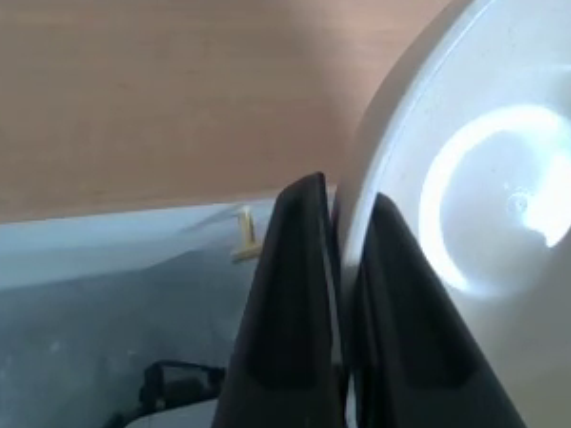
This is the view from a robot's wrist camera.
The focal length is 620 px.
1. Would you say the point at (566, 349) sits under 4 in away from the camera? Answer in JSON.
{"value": false}
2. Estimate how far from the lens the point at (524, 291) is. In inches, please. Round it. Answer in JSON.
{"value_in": 7}
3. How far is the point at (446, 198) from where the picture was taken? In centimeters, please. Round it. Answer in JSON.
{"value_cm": 17}
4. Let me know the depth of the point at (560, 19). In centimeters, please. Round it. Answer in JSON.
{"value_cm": 15}
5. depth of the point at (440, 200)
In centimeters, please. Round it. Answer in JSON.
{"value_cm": 17}
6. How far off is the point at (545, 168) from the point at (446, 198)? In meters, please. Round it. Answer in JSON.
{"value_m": 0.03}
